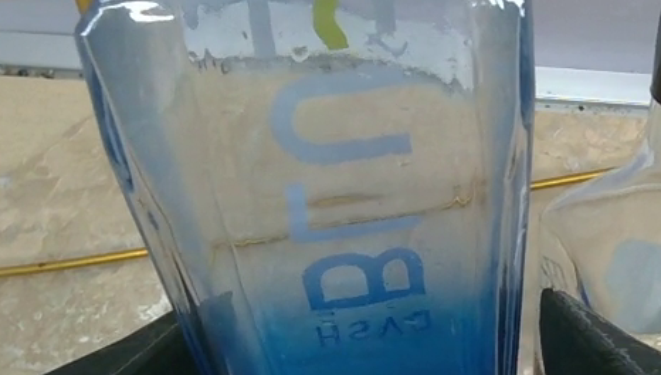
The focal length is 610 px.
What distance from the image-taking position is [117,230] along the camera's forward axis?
13.13 inches

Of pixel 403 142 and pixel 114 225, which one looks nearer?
pixel 403 142

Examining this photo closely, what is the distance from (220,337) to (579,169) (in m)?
0.265

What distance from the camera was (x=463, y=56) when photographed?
7.9 centimetres

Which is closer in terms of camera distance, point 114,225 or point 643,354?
point 643,354

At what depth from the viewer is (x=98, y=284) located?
0.326 metres

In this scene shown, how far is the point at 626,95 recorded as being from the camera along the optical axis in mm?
324

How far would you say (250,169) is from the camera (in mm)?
86

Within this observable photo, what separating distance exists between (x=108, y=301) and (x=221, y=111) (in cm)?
26.8

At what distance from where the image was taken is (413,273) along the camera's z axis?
0.094m

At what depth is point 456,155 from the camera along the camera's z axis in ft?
0.277

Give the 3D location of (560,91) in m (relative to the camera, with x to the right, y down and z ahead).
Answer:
(0.130, -0.054, 0.329)

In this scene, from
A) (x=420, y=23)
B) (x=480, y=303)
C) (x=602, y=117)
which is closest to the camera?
(x=420, y=23)

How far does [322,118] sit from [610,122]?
287mm

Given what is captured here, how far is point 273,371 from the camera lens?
0.341 ft

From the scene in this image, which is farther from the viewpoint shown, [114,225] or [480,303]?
[114,225]

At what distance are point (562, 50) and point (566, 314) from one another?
0.242 m

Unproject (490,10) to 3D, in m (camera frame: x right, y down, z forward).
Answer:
(0.021, -0.023, 0.077)

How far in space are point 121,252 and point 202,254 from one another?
0.249 m

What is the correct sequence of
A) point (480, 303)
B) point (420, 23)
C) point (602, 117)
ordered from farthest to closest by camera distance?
point (602, 117) → point (480, 303) → point (420, 23)

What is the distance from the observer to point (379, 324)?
0.323 ft

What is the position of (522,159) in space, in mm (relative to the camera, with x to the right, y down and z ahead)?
(29, -4, 89)
